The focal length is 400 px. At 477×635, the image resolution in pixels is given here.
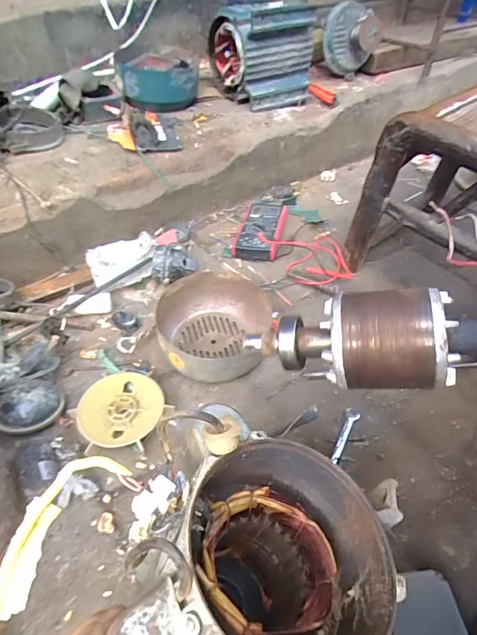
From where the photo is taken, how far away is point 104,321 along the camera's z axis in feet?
2.27

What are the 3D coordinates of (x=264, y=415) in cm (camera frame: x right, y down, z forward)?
(3.6, 14.0, 57.0)

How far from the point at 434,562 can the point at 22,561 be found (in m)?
0.42

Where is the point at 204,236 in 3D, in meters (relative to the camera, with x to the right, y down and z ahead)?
(-0.076, -0.182, 0.892)

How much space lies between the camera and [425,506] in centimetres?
48.9

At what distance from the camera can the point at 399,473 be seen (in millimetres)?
518

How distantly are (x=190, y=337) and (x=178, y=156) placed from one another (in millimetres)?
425

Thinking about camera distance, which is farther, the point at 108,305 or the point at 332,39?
the point at 332,39

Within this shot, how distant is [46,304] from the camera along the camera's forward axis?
69.0 centimetres

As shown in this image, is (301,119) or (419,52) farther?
(419,52)

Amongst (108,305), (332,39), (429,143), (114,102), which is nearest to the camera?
(429,143)

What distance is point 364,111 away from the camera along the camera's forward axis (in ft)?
3.50

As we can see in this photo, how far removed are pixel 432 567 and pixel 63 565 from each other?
1.330 feet

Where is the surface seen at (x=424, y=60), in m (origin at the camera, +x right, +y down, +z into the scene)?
(0.582, -0.808, 1.251)

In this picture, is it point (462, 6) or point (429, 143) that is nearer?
point (429, 143)

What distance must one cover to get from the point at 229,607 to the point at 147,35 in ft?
4.69

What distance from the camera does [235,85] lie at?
39.46 inches

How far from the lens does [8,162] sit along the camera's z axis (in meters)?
0.73

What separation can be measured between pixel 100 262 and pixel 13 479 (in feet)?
1.33

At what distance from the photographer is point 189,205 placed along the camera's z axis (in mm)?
896

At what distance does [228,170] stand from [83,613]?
829mm

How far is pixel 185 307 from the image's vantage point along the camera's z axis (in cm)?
67.9

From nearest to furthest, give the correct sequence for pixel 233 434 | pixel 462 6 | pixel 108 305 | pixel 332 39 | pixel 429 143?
pixel 233 434, pixel 429 143, pixel 108 305, pixel 332 39, pixel 462 6
